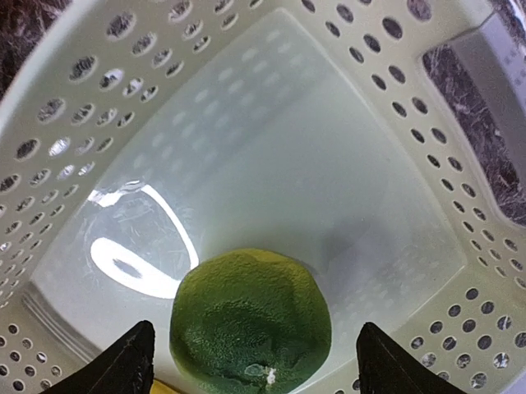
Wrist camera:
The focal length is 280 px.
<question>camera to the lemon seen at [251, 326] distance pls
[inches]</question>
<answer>Depth: 3.7 in.</answer>
